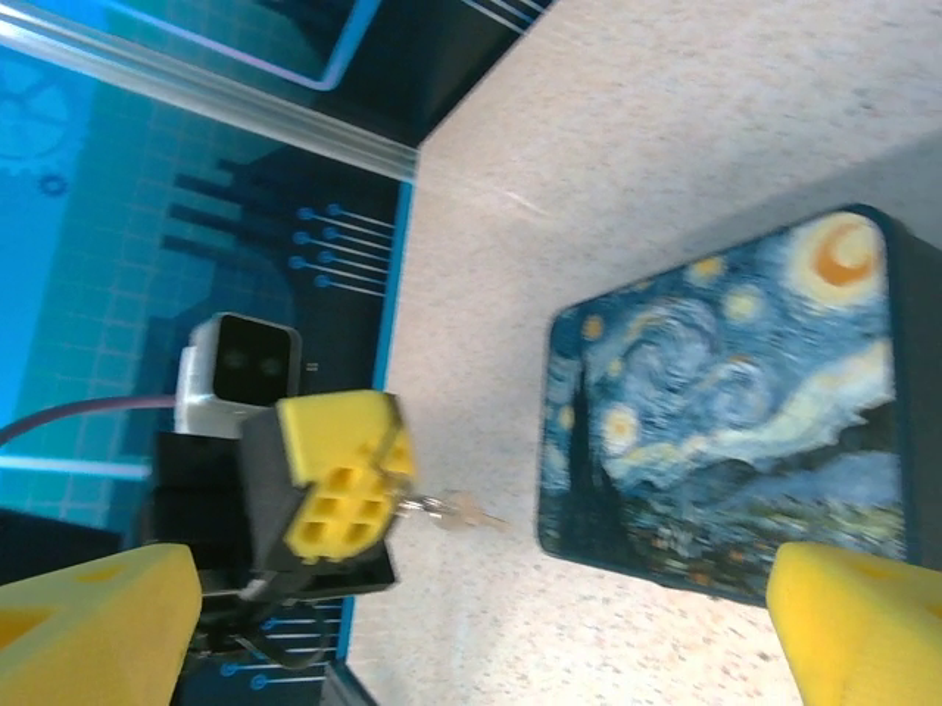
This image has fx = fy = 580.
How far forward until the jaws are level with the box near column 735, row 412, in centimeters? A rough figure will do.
~11 cm
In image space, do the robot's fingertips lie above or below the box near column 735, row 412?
below
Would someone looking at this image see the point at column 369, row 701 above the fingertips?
no
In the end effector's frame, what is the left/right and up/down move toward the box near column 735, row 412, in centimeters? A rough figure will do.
right by 9 cm, down by 4 cm
